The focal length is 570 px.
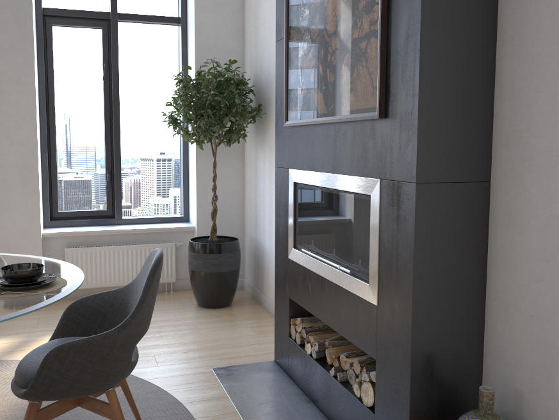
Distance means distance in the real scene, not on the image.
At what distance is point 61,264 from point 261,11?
2810 mm

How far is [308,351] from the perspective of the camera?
3025mm

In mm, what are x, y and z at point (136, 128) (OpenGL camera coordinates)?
(-1333, 760, -5258)

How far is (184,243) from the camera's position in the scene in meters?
5.21

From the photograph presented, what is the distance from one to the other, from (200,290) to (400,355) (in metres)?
2.68

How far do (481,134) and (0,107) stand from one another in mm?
3803

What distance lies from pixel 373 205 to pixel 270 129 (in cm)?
229

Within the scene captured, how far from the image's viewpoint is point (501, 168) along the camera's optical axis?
6.79ft

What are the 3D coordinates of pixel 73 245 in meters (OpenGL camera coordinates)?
(-1.78, -0.31, -4.88)

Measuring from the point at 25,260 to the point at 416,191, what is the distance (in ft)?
6.23

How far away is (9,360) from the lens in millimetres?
3473

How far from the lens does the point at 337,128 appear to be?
2597mm

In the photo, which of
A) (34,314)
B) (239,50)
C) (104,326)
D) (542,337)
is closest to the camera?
(542,337)

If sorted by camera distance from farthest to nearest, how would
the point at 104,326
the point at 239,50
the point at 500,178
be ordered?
the point at 239,50
the point at 104,326
the point at 500,178

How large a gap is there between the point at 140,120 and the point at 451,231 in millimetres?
3821

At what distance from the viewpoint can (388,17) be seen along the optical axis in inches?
84.6

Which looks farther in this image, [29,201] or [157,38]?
[157,38]

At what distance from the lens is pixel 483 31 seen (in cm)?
204

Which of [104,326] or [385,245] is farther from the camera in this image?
[104,326]

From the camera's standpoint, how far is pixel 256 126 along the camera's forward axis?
15.7 ft

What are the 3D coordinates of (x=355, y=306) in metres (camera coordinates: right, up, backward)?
(0.33, -0.42, -2.49)

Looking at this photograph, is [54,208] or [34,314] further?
[54,208]

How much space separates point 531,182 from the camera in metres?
1.94
